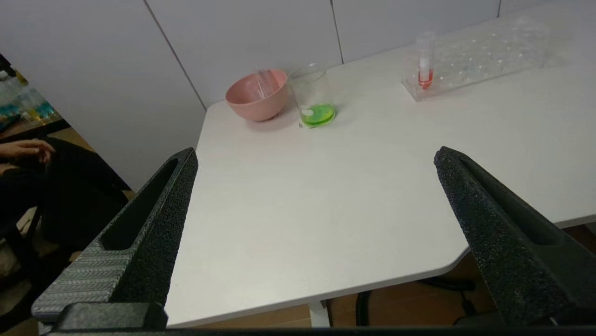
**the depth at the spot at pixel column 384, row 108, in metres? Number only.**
0.596

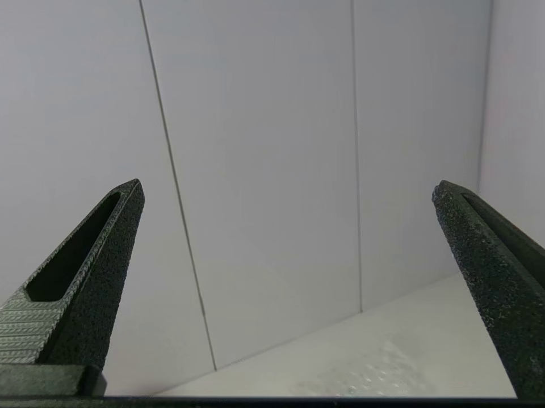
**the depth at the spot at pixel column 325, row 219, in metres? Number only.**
0.818

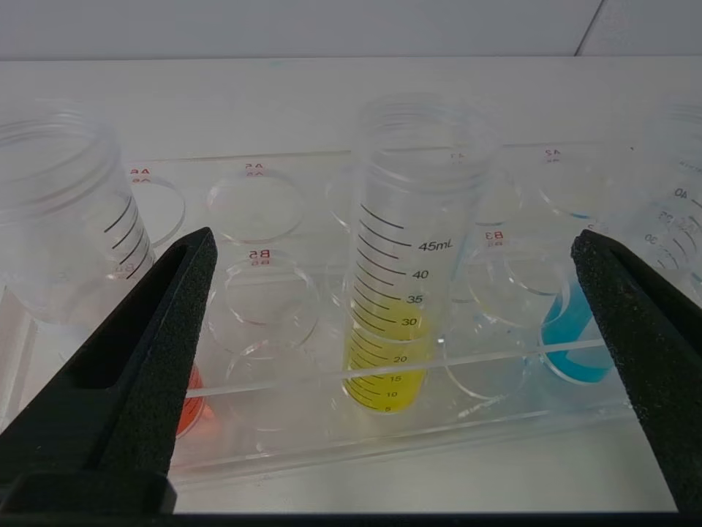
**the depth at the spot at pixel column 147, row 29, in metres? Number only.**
0.287

